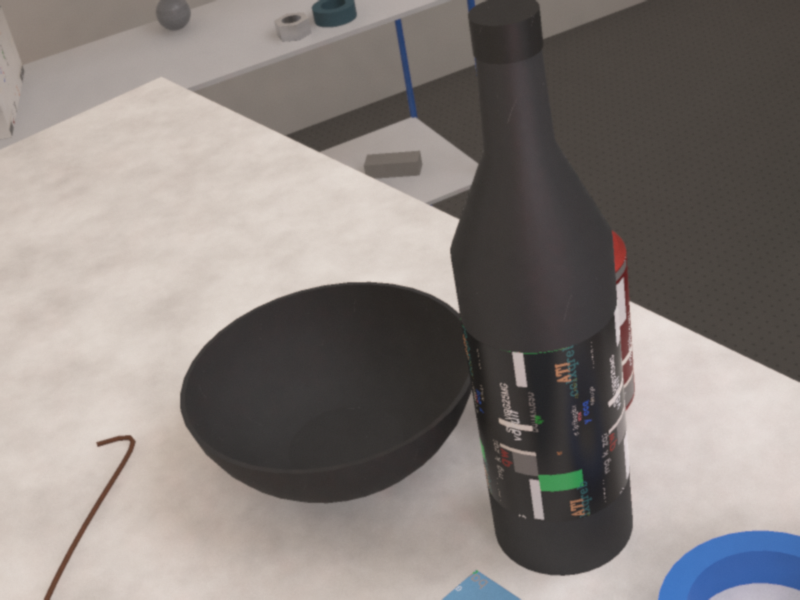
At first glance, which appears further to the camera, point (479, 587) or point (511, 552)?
point (511, 552)

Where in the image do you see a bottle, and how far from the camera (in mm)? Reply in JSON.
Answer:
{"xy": [539, 318], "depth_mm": 560}

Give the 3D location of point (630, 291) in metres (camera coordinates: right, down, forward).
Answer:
(0.441, -0.016, 2.381)

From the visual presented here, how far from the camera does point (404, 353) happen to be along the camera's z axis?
794mm

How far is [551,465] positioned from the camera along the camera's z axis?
611mm

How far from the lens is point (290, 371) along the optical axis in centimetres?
80.2

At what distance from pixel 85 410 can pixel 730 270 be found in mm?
1767

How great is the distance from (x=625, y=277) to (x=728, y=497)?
0.134 meters

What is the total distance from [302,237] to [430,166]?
815 mm

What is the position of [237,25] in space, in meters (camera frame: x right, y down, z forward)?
(-0.208, -0.352, 1.595)

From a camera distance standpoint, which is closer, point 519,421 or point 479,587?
point 479,587

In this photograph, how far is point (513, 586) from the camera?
656 millimetres

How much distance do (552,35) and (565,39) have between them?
0.049m

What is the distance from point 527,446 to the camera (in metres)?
0.608

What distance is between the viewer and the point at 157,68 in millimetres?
1521

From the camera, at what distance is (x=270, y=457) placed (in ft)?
2.496

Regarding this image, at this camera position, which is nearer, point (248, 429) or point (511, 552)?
point (511, 552)

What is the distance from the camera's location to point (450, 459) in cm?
74.4
